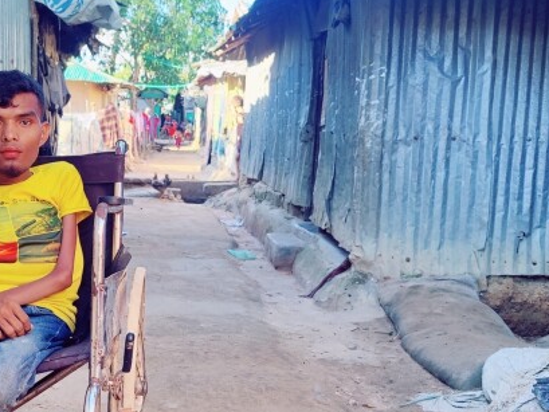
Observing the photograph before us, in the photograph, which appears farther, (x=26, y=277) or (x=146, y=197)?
(x=146, y=197)

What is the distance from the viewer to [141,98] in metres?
31.5

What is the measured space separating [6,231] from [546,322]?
5.80 meters

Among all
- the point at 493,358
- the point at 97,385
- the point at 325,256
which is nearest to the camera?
the point at 97,385

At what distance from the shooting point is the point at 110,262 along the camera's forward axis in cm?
250

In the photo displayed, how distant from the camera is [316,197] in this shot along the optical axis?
8.26m

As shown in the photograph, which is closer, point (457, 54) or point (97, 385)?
point (97, 385)

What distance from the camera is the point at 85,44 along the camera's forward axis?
1034 cm

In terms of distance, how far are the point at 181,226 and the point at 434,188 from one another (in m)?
5.06

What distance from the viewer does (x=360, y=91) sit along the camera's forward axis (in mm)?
6684

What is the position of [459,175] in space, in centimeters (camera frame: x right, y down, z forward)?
(165, -28, 668)

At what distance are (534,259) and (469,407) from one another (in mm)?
3058

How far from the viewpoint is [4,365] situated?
2.03 meters

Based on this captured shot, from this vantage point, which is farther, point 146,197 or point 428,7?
point 146,197

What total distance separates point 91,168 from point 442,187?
4564mm

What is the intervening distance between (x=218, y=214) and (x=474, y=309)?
730 cm

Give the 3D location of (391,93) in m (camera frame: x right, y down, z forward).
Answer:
(1.02, -1.01, 6.57)

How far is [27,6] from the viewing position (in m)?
7.41

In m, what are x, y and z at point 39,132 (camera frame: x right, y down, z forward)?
(-0.85, -0.27, 2.47)

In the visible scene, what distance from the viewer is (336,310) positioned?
6.46 m

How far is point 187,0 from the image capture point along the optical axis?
2754cm

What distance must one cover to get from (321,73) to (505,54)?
2.38 metres

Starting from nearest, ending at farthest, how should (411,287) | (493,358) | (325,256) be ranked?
1. (493,358)
2. (411,287)
3. (325,256)
